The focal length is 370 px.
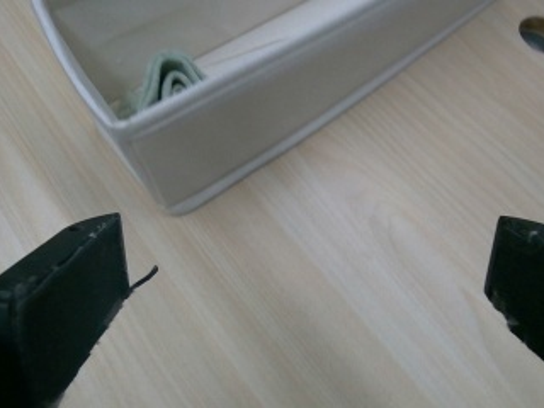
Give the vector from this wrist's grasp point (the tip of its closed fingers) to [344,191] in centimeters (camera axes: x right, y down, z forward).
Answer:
(4.5, -1.6, 16.2)

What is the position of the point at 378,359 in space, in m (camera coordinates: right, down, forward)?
(0.067, 0.098, 0.231)

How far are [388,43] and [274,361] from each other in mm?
229

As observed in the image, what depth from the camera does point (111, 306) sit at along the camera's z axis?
79mm

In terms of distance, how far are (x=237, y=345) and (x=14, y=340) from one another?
18.8 cm

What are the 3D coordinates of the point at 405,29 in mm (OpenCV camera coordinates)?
(96, -125, 264)

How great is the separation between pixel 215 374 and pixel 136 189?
135 mm

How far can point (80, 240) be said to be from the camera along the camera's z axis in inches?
2.81

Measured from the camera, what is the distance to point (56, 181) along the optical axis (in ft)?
0.851

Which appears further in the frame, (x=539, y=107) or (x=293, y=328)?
(x=539, y=107)

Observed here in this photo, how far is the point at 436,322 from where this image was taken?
24.3 cm

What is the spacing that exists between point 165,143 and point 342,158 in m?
0.146

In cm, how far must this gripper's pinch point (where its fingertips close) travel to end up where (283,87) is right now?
12.7

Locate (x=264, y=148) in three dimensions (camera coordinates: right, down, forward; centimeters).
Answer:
(-0.5, -3.9, 26.4)

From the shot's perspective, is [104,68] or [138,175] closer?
[138,175]

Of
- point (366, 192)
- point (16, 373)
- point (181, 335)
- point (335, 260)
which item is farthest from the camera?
point (366, 192)

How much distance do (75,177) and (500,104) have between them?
348 mm

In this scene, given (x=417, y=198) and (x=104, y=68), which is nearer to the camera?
(x=104, y=68)

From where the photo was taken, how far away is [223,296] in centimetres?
23.9

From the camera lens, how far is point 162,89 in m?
0.195

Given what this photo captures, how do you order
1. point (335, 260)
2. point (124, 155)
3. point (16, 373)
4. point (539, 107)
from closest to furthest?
1. point (16, 373)
2. point (124, 155)
3. point (335, 260)
4. point (539, 107)

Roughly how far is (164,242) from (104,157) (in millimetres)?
80

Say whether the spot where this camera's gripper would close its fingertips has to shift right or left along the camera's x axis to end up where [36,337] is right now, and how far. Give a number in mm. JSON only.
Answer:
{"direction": "left", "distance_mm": 46}

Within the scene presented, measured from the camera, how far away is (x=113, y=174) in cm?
26.5

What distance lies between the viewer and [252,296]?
0.241 m

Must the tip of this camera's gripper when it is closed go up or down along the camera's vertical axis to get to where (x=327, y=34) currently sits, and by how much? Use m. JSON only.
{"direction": "up", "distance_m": 0.100}

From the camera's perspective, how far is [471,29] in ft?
1.138
